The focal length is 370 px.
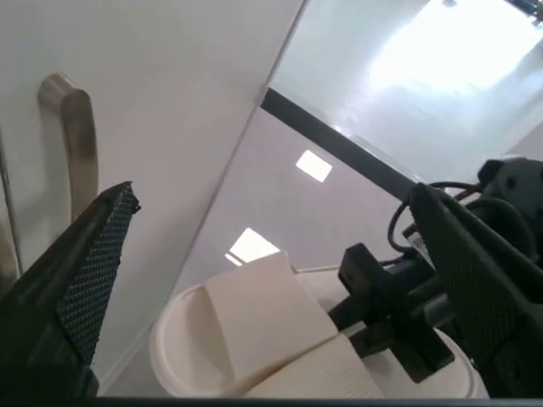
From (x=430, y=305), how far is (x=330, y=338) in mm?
76

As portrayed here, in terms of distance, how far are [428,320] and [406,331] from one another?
0.017 metres

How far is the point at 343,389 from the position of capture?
0.223m

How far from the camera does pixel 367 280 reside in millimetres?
283

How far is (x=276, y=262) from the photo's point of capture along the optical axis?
0.291 meters

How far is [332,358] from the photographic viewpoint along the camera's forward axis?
0.237 m

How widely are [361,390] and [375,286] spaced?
79 millimetres

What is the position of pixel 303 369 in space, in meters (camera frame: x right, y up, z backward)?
(0.020, -0.105, -0.232)

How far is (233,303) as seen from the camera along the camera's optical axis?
0.861ft

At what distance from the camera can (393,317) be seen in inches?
10.62

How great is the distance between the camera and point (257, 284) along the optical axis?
275mm

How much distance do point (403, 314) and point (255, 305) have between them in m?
0.106

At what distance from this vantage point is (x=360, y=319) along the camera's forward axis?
0.282 metres

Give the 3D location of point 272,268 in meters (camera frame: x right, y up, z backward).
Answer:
(0.000, -0.051, -0.287)
